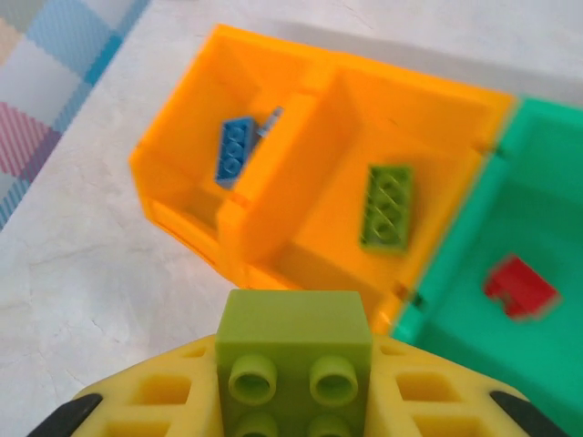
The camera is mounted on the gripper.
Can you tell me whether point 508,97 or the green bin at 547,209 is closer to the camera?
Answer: point 508,97
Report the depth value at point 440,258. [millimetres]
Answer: 179 mm
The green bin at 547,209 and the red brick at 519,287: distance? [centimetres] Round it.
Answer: 7 cm
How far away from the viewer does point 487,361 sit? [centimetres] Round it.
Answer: 22 cm
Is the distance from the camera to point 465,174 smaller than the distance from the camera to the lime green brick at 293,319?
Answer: no
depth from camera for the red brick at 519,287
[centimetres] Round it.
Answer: 20 cm
